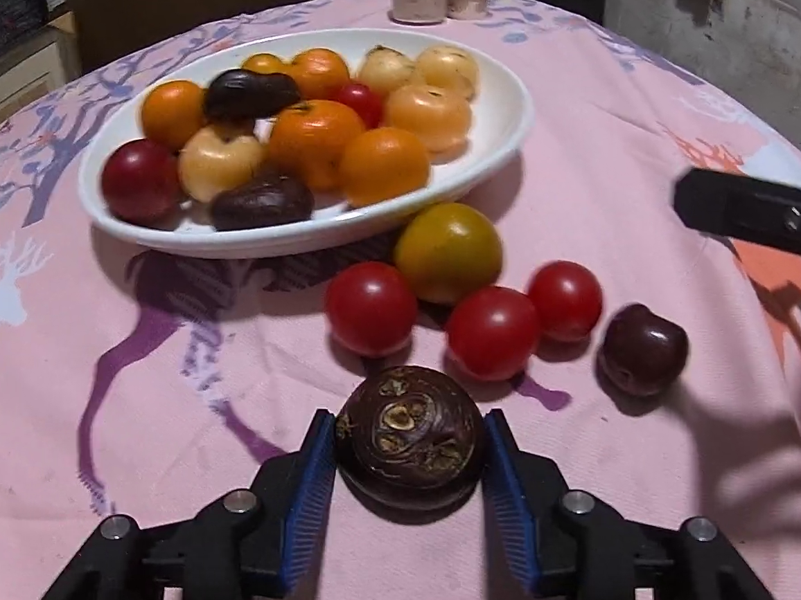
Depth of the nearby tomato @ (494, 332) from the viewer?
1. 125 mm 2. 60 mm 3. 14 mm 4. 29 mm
1
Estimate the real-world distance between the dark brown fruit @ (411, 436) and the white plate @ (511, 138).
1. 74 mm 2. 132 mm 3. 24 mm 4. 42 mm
2
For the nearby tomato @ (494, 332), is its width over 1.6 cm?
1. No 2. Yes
2
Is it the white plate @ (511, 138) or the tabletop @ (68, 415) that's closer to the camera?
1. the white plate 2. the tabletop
2
